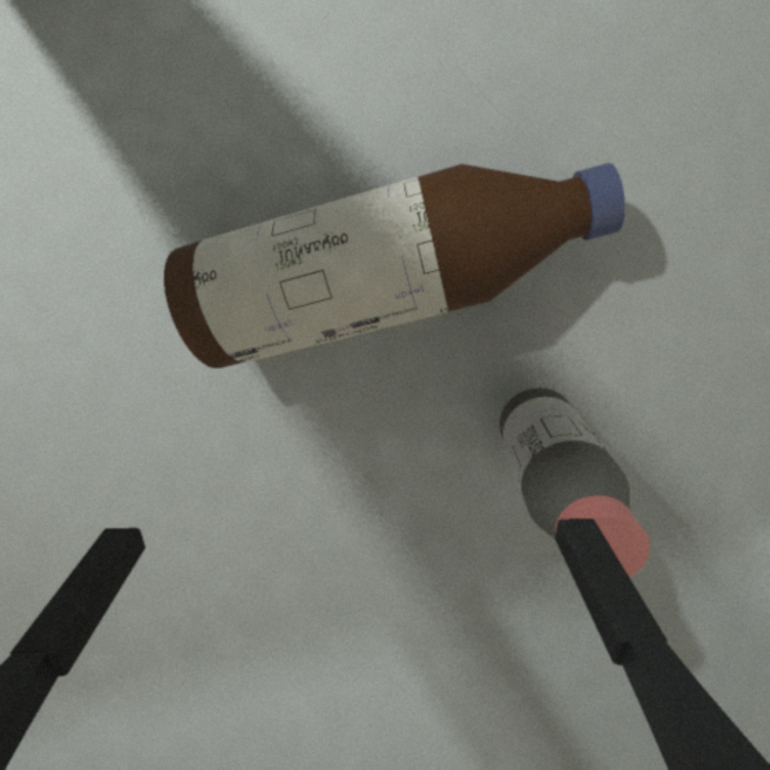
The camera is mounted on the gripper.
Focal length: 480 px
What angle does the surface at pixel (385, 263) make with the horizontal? 1°
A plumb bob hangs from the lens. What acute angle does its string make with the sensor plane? 70°
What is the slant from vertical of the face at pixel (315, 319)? 60°
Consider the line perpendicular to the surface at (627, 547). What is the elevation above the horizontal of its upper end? 90°
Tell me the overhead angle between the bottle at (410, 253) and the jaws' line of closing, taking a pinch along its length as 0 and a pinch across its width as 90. 14°
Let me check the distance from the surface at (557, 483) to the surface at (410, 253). 4 in
